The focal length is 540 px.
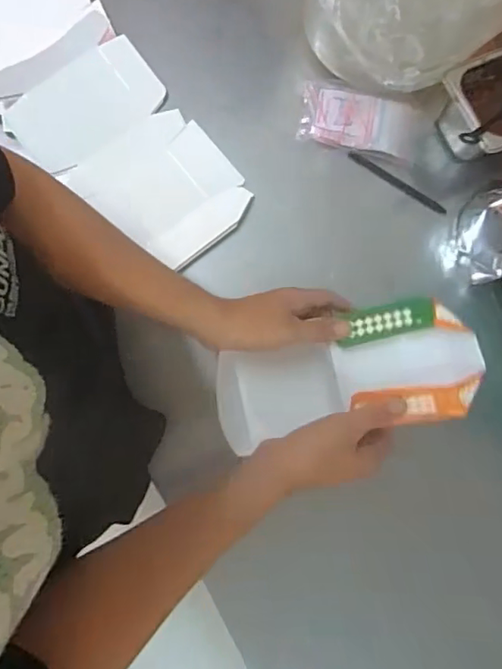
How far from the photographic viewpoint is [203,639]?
141.4 cm

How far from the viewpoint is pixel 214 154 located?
0.640 metres

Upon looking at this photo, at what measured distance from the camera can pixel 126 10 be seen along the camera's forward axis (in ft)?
2.243

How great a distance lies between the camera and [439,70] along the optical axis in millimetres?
569

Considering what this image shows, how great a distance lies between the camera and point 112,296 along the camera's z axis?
0.464 m

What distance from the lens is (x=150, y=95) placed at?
2.081ft

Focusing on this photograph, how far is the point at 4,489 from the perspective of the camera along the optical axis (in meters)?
0.314

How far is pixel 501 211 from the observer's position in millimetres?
569

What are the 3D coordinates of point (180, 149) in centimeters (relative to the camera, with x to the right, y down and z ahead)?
(-9.0, -23.8, 63.9)

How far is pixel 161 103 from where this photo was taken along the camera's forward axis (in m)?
0.639

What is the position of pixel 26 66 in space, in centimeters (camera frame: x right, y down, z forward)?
(-27.5, -33.2, 59.8)
